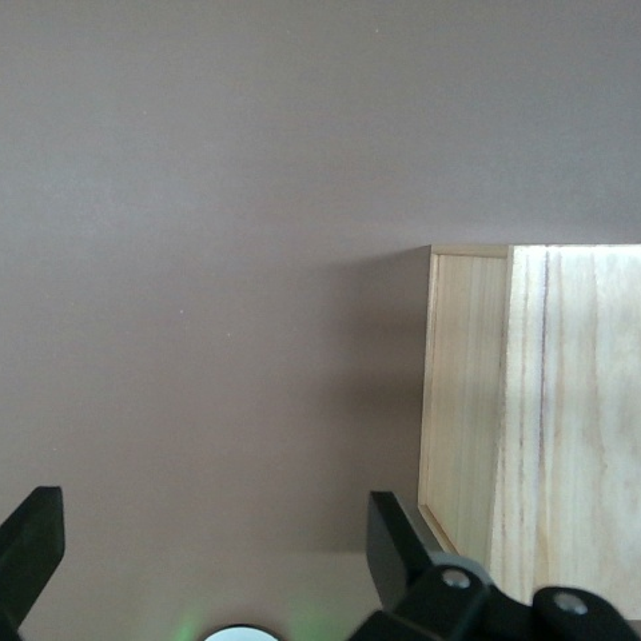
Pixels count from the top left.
Query: Along the approach axis only, how far from the fingertips to the wooden box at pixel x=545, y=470? In inches, please. Tell me briefly.
Result: Approx. 11.2 inches.
Query: Could you work out how far sideways the hand has to go to line up with the wooden box? In inches, please. Tell me briefly.
Result: Close to 10.7 inches right.
